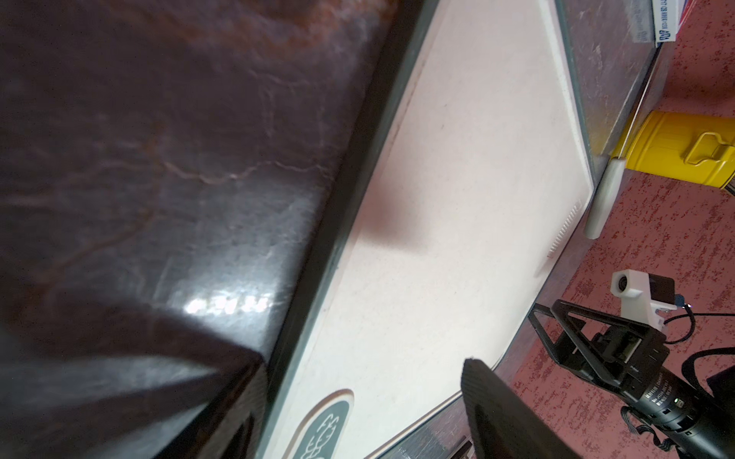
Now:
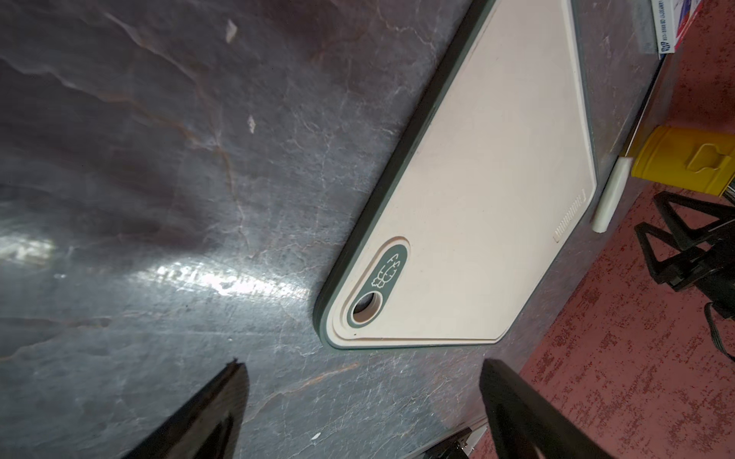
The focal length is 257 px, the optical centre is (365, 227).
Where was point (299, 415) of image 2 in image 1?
out of view
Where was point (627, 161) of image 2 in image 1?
[621, 163]
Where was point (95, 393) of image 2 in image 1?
out of view
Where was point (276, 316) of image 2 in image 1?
out of view
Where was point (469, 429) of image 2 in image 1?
[469, 443]
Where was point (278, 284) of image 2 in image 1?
out of view
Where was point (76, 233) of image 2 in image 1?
out of view
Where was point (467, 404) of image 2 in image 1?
[461, 431]
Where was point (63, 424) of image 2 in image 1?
out of view
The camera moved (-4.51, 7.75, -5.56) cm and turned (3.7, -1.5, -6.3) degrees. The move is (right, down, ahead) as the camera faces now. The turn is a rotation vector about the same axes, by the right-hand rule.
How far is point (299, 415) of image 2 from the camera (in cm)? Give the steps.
Same point in image 1: out of view, so can't triangulate
Depth ≈ 20.6 cm
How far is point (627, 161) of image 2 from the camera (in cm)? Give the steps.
Same point in image 1: (621, 163)
Lens distortion: small
Without the rotation = (621, 163) rotated by (-3.7, 1.5, 6.3) degrees = (637, 208)
Disparity in y = 208 - 161 = 47 px
Pixels from centre = 208 - 227 = -19 px
Depth = (focal length × move down - pixels from centre × move ahead) / disparity = (257 × 7.75 - (-19) × (-5.56)) / 47 = (1991.75 - 105.64) / 47 = 1886.11 / 47 = 40.1 cm
